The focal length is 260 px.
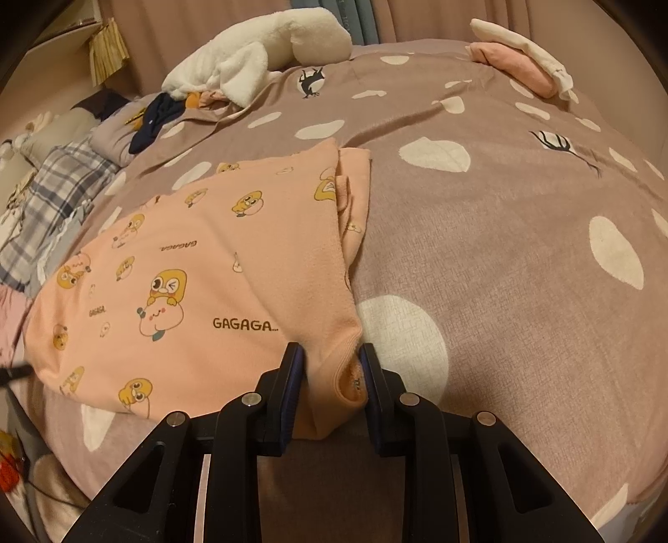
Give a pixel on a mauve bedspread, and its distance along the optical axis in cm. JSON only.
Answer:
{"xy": [501, 251], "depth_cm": 12.0}

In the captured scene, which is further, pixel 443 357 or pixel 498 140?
pixel 498 140

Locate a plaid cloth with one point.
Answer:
[50,201]

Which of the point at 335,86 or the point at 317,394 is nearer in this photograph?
the point at 317,394

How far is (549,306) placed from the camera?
94 millimetres

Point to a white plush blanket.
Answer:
[272, 50]

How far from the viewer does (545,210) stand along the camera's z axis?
130mm

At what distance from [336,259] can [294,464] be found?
91 millimetres

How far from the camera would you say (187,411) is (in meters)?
0.10

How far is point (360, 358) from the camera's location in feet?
0.33

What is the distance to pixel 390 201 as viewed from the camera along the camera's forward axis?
16.2 cm

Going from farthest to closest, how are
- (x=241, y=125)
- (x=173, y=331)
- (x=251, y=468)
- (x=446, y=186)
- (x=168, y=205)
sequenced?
1. (x=241, y=125)
2. (x=168, y=205)
3. (x=446, y=186)
4. (x=173, y=331)
5. (x=251, y=468)

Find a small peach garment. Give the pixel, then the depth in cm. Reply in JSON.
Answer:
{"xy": [201, 267], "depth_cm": 14.1}

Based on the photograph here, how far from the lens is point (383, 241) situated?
0.14 m

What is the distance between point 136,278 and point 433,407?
0.19 meters

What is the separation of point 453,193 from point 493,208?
0.03m

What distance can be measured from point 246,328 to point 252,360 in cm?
1.7

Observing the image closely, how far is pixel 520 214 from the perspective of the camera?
0.13m

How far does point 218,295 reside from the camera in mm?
131

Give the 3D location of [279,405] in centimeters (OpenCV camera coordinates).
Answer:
(-1.7, 3.7, 7.3)

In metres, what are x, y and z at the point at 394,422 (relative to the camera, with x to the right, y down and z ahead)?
(0.018, 0.041, 0.068)
